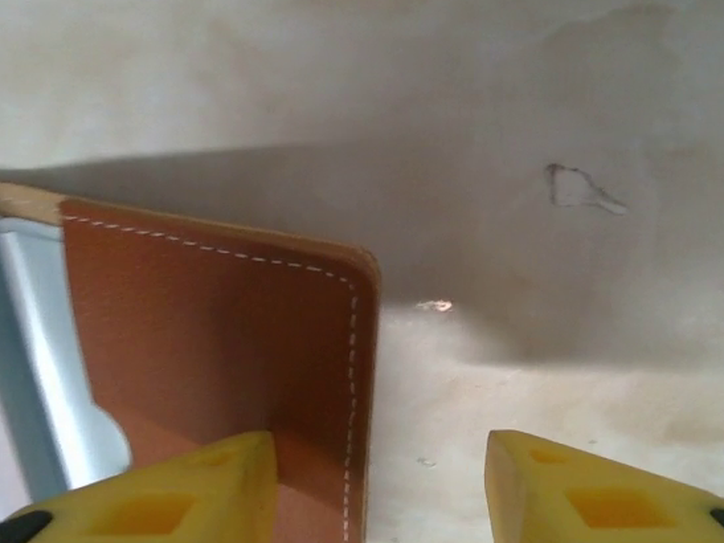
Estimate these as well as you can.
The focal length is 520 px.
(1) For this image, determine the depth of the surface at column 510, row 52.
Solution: 8.2 cm
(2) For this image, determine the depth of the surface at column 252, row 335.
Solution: 8.7 cm
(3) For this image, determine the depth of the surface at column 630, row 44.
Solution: 8.0 cm
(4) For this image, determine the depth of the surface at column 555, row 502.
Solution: 6.5 cm
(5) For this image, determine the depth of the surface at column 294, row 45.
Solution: 8.3 cm
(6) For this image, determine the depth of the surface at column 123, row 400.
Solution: 10.2 cm
